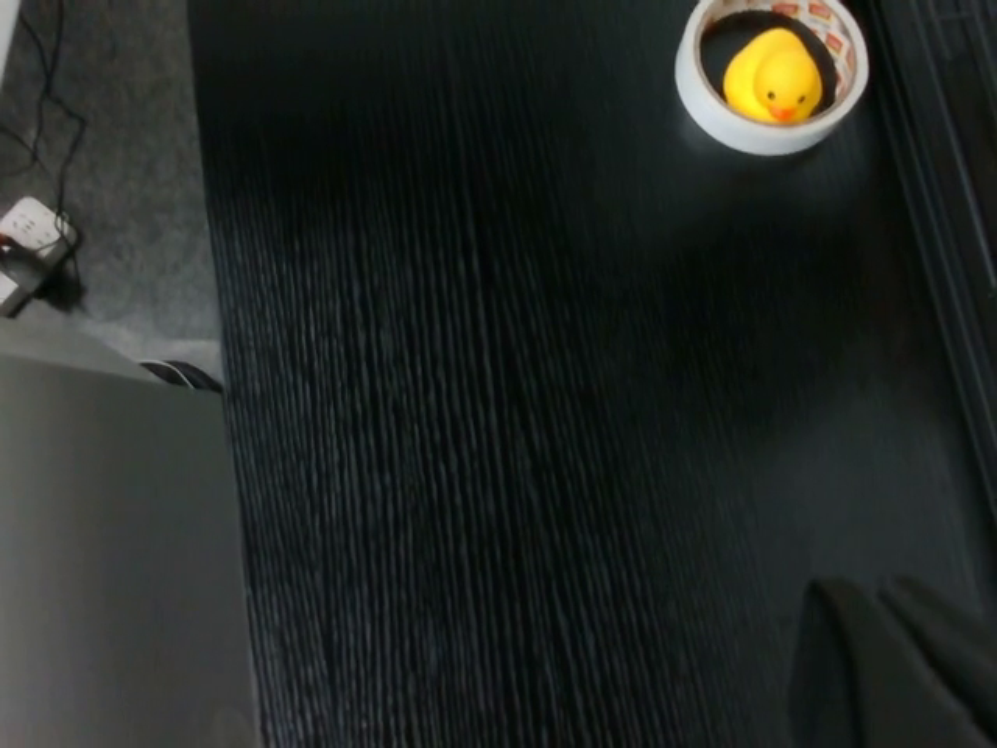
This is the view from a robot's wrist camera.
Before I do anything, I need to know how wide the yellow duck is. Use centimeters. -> 4.5 cm, roughly.
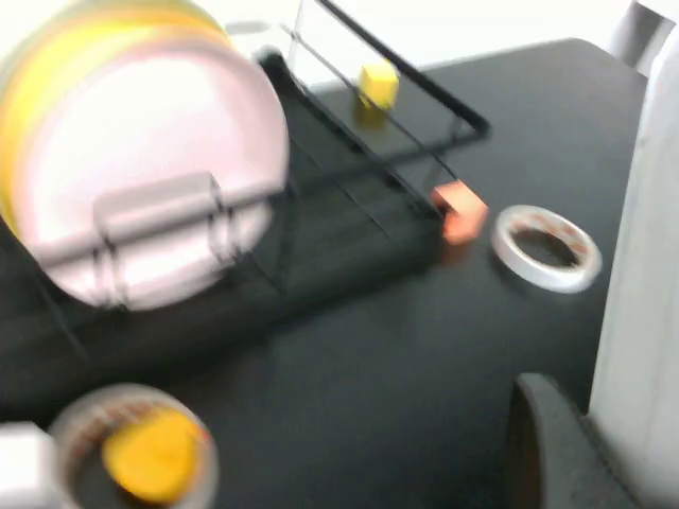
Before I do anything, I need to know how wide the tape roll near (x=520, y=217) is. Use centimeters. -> 10.9 cm, roughly.
